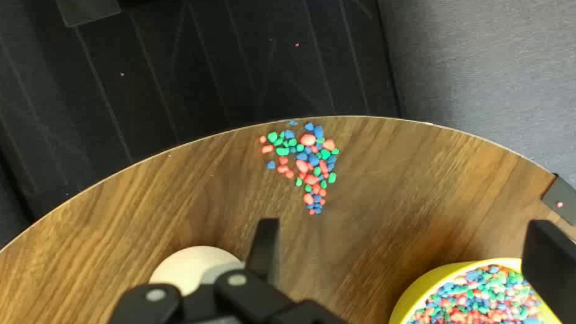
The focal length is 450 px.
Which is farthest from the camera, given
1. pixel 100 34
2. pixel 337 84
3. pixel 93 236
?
pixel 337 84

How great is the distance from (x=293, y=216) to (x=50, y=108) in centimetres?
110.1

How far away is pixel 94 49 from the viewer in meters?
1.240

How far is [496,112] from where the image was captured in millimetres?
865

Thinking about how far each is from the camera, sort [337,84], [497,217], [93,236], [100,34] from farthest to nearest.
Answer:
1. [337,84]
2. [100,34]
3. [497,217]
4. [93,236]

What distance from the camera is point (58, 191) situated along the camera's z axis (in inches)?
50.35

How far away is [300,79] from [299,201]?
101.2cm

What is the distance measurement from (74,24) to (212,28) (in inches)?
13.19

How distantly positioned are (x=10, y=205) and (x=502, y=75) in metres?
1.139

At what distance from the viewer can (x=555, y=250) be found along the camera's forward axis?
0.132 metres

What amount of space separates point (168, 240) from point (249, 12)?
104.1 centimetres

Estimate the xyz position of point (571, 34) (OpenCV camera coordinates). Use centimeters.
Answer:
(54.3, -24.4, 84.9)

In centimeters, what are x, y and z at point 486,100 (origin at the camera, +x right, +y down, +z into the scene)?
(38.3, -11.8, 85.8)

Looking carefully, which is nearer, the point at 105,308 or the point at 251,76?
the point at 105,308

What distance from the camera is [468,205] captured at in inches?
15.17

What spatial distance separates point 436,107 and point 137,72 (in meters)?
0.808

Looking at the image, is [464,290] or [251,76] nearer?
[464,290]

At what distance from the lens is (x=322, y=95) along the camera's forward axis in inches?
53.21

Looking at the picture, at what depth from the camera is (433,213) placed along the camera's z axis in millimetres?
381

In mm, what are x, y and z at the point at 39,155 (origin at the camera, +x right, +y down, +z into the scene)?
(-663, -15, 1259)

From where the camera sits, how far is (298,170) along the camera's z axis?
1.159ft

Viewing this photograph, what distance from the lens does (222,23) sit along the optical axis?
50.03 inches

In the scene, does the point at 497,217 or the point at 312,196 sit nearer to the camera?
the point at 312,196
